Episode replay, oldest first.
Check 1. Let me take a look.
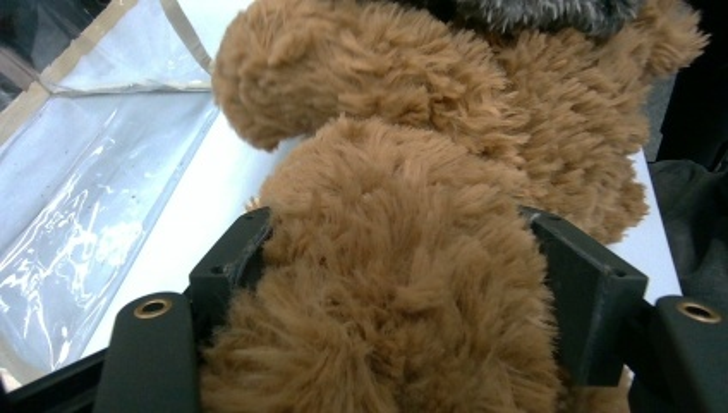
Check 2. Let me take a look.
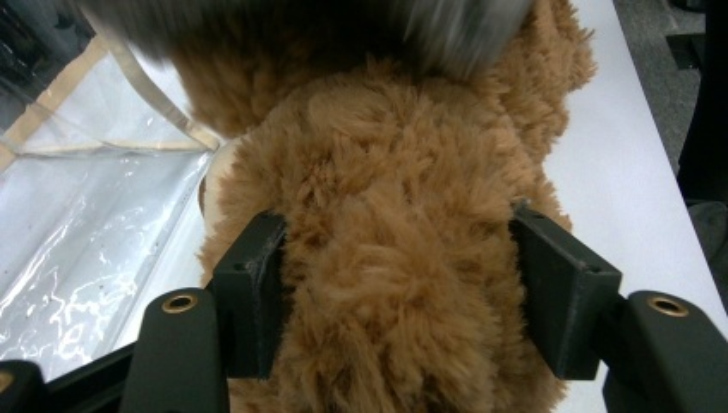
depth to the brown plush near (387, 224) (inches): 3.1
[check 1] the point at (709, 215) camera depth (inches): 10.9
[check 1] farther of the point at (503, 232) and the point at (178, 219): point at (178, 219)
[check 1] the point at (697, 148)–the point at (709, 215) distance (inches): 8.4
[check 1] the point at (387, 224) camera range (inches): 3.0
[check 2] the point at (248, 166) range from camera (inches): 3.7
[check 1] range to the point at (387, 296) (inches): 2.6
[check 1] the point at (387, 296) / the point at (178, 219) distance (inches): 8.8
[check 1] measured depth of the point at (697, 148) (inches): 16.9
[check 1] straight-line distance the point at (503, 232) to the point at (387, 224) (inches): 1.0
